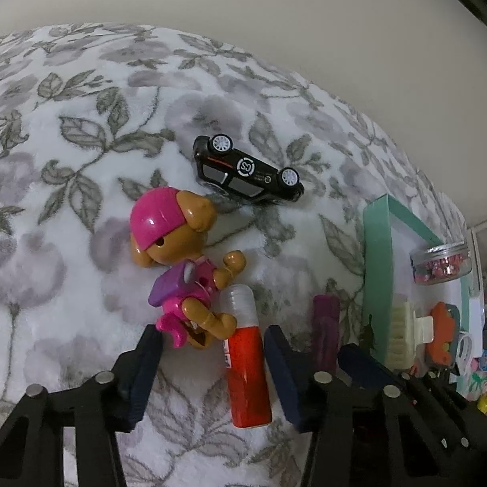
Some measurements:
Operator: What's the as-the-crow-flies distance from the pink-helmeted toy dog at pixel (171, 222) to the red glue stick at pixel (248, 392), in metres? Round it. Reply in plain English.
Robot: The distance is about 0.09m.
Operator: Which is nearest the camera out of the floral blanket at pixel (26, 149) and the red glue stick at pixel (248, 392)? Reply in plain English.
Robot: The red glue stick is closest.
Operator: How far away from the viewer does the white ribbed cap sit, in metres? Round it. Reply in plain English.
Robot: Around 0.13m.
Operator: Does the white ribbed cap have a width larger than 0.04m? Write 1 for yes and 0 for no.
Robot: 0
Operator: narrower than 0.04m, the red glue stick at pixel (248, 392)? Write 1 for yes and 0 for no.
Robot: 1
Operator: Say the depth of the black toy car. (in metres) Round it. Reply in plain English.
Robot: 0.13m from the camera.
